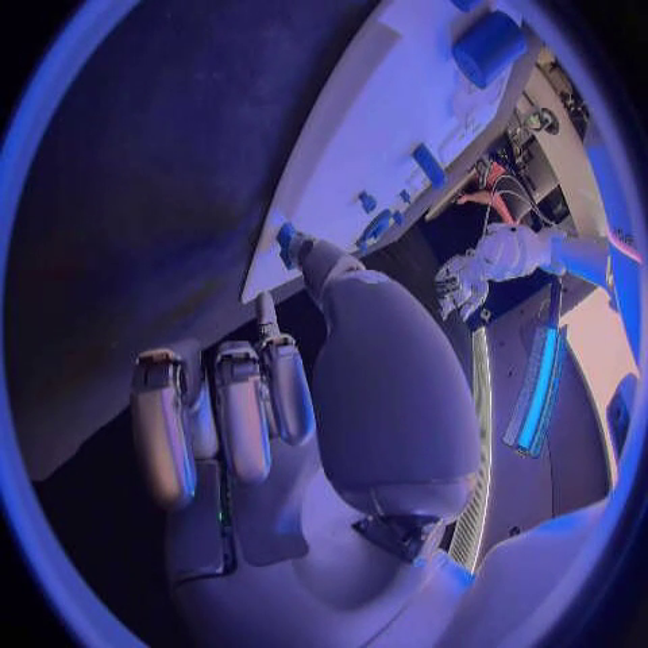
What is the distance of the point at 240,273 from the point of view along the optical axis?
0.160 m

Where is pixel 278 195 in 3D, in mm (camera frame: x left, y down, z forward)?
(27, -70, 110)

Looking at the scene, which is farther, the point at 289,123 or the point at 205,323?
the point at 205,323

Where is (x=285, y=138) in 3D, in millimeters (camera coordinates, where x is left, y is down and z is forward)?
(18, -83, 81)

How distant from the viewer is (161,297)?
105 mm

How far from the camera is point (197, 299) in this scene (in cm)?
14.0

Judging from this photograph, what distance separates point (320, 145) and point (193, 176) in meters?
0.067

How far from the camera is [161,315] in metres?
0.117

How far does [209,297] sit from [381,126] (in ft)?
0.580

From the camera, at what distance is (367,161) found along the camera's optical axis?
0.110m

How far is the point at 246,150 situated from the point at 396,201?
0.956 ft

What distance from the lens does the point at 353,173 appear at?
113mm

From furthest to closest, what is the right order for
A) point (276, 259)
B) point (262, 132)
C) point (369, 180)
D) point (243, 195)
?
point (276, 259)
point (369, 180)
point (243, 195)
point (262, 132)

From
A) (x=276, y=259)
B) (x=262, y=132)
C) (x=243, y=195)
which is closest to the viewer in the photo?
(x=262, y=132)

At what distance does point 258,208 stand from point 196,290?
76mm

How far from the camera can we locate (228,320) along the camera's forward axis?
22.1 centimetres

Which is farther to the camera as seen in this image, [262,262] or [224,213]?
[262,262]

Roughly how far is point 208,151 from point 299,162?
52mm

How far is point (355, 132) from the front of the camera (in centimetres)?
8.0

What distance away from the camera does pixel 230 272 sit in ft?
0.481

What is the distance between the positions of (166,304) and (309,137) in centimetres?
13.8

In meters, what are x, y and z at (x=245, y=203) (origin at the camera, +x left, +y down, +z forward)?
(0.047, -0.062, 0.101)
